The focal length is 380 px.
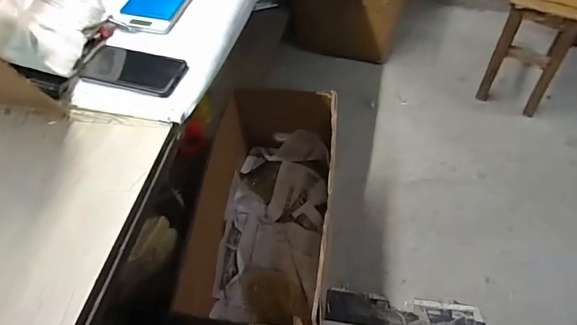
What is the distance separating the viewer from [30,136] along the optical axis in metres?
0.580

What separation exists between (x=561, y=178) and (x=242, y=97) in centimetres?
115.9

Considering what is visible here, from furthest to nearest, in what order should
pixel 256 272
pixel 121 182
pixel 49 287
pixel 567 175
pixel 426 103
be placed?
pixel 426 103 → pixel 567 175 → pixel 256 272 → pixel 121 182 → pixel 49 287

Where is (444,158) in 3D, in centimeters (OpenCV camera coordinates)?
(57.8, -1.4, 139.5)

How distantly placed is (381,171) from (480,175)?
0.339m

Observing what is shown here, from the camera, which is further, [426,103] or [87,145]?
[426,103]

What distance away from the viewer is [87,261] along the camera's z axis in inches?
18.03

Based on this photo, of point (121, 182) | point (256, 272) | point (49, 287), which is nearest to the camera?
point (49, 287)

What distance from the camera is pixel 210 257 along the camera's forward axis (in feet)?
3.187

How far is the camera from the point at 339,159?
1.386 meters

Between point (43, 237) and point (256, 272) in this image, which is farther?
point (256, 272)

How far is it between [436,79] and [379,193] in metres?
0.607

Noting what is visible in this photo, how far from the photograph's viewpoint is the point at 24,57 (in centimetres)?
58.5

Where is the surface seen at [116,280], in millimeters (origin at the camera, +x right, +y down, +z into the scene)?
(-350, 242, 784)

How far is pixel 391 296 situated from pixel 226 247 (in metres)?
0.503

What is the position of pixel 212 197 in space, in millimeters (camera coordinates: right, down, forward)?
(-184, 86, 941)

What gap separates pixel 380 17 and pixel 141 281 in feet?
4.009

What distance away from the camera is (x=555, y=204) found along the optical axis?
3.977 ft

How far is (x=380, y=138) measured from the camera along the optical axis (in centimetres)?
147.9

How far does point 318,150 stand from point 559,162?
833 millimetres

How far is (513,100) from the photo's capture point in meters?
1.552

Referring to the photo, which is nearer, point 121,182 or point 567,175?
point 121,182

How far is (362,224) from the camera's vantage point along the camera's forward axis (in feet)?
4.058
